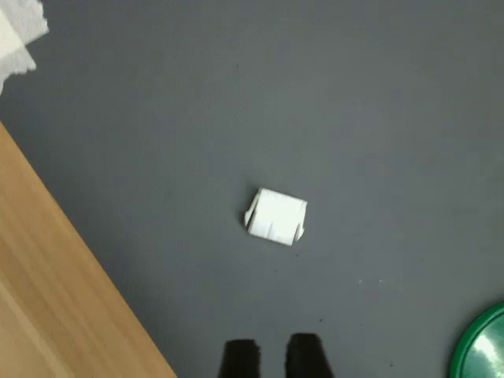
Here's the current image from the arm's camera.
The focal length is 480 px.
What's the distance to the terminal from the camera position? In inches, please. 9.7 inches
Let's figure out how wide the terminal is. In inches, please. 1.2 inches
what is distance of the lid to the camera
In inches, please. 10.9 inches
